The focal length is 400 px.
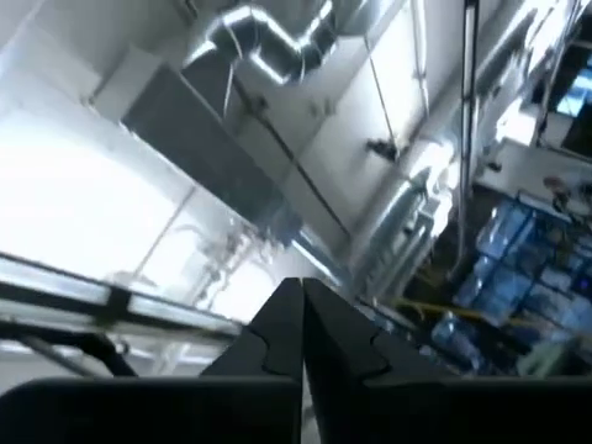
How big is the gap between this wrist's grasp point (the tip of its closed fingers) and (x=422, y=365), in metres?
0.05

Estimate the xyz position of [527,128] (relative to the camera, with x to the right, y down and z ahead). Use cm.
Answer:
(314.8, -127.0, 565.3)

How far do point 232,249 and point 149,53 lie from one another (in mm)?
1837

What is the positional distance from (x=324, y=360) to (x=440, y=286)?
6638 mm

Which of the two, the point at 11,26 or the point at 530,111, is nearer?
the point at 11,26

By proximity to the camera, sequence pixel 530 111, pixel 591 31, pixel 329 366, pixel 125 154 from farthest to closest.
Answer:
1. pixel 530 111
2. pixel 591 31
3. pixel 125 154
4. pixel 329 366

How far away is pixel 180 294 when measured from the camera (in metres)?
3.25

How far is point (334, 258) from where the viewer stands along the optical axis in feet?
16.40

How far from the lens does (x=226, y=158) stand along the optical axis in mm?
2403

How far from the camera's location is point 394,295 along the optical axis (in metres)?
6.21

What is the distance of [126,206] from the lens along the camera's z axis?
2.46 meters

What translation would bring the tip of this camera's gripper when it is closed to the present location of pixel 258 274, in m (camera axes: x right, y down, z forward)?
(-0.361, 0.473, 3.628)

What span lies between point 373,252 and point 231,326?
10.037ft

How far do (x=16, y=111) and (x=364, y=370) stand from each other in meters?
2.20

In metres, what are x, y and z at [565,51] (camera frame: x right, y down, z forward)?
(3.152, -2.003, 4.884)

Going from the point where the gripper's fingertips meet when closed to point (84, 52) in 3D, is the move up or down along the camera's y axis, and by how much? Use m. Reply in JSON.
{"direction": "up", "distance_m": 0.837}

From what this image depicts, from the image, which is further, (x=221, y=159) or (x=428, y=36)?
(x=428, y=36)

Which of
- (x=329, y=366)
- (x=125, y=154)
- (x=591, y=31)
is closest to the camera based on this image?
(x=329, y=366)

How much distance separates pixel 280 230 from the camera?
3273mm

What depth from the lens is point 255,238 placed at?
3347 millimetres

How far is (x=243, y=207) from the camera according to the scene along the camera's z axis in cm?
276.7

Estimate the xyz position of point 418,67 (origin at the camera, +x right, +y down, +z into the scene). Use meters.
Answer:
(1.270, -1.610, 4.249)

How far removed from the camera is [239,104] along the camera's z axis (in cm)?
273.9

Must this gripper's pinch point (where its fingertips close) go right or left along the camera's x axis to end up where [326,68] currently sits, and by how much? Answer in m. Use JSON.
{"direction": "right", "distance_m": 0.236}

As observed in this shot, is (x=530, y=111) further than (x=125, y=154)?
Yes

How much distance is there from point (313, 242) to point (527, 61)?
12.140ft

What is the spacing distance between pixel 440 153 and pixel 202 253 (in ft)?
10.95
